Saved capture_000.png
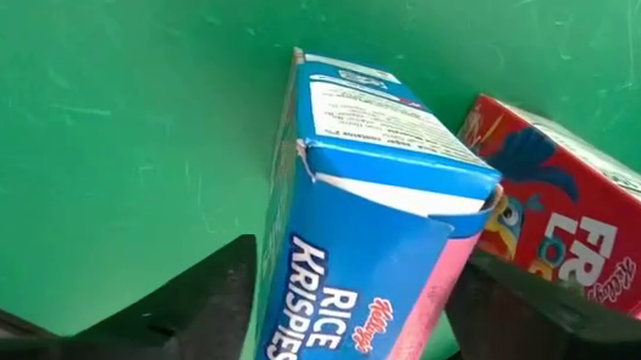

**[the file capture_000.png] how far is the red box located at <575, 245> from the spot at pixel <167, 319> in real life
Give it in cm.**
11.2 cm.

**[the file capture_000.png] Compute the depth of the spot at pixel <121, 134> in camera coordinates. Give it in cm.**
19.5 cm.

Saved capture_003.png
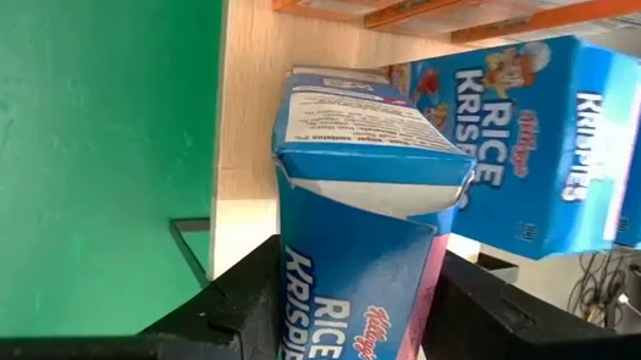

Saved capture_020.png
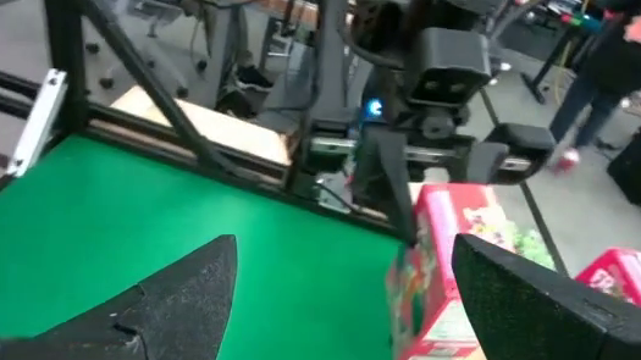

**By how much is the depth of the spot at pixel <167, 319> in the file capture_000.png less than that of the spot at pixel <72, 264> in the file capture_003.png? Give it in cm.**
23.7 cm.

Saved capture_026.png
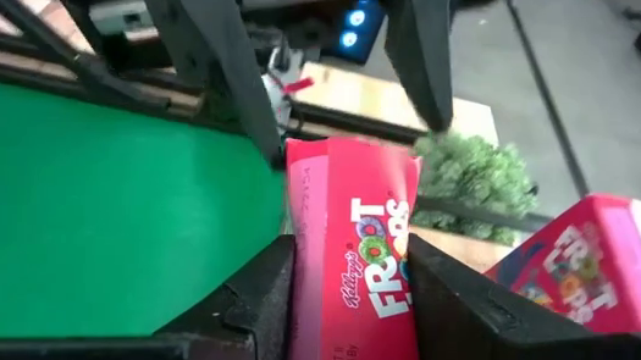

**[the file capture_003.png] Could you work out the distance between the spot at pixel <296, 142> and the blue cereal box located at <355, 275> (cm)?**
2.8 cm.

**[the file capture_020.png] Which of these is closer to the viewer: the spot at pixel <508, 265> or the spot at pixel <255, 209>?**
The spot at pixel <508, 265>.

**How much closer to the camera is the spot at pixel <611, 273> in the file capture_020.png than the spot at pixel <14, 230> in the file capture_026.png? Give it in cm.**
8.6 cm.

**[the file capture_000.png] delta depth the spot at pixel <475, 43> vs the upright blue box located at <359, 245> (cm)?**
10.3 cm.

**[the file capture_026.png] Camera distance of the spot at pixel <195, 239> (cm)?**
41.5 cm.

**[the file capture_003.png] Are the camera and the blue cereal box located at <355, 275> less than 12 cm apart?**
Yes.

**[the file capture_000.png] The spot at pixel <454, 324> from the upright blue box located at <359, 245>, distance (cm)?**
3.8 cm.

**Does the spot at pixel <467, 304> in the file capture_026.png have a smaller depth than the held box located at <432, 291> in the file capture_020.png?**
Yes.

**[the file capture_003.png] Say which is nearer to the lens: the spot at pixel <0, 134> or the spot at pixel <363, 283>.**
The spot at pixel <363, 283>.

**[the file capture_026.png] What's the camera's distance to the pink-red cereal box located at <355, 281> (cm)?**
8.9 cm.

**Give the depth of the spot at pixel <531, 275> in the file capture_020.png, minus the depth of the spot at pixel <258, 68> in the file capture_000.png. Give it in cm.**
-10.2 cm.

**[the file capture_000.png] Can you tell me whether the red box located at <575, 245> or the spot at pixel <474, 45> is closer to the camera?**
The red box located at <575, 245>.

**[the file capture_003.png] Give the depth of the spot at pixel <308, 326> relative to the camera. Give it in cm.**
8.0 cm.

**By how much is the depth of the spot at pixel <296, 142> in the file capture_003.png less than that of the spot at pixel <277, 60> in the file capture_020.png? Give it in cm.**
252.9 cm.

